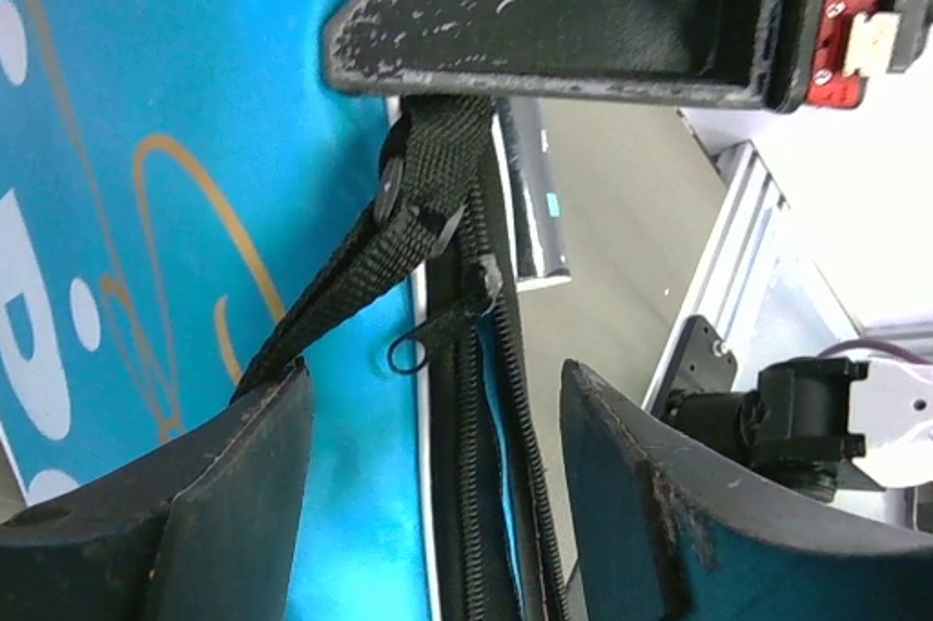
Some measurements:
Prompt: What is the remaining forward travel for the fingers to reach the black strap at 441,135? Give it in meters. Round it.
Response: about 0.03 meters

